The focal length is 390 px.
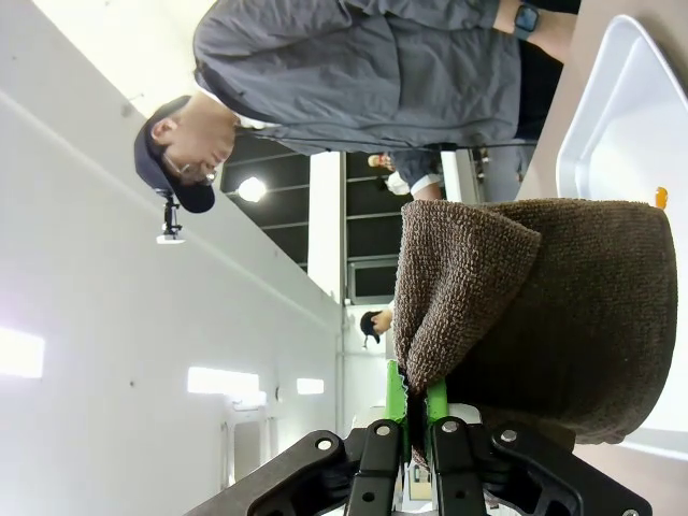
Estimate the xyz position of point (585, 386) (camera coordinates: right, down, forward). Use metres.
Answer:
(0.089, 0.042, 0.119)

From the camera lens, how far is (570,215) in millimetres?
113

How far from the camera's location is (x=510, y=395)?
0.412 feet

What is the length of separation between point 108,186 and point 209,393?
1571mm

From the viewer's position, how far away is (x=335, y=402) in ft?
18.10

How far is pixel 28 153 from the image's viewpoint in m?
1.29

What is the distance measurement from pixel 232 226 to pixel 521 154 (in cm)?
230.9

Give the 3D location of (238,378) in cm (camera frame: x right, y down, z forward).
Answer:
(-81.5, 88.5, 302.6)

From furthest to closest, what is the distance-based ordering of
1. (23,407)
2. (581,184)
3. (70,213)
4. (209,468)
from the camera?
1. (209,468)
2. (70,213)
3. (23,407)
4. (581,184)

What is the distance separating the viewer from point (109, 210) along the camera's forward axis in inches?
72.84

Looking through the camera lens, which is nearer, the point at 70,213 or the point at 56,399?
the point at 56,399

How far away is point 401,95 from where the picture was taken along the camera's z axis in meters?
0.57

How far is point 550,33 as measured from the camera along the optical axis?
1.431ft

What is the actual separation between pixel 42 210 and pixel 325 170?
18.356 ft

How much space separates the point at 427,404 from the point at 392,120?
0.59m

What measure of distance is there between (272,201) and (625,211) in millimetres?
6660

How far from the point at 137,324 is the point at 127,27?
2833mm

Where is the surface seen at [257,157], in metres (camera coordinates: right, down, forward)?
(-1.475, -2.035, 6.828)

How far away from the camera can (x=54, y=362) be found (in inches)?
54.83

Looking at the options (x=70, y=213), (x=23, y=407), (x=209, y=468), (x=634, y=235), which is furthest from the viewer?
(x=209, y=468)

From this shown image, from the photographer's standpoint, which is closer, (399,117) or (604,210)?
(604,210)

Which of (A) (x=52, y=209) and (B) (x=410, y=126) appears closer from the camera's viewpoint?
(B) (x=410, y=126)

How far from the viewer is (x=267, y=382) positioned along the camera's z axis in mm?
3524
